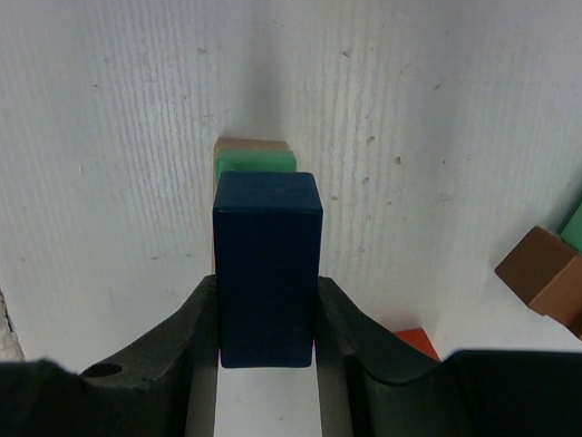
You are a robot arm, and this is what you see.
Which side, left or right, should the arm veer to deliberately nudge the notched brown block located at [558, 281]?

Right

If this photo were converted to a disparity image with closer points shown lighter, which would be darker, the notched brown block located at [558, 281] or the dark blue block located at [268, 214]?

The notched brown block

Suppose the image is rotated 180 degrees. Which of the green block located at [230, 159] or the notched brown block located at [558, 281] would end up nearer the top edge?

The notched brown block

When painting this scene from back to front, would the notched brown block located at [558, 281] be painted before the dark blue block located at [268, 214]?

Yes

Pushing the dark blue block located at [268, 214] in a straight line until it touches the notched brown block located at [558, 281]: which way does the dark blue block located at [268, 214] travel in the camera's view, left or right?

Right

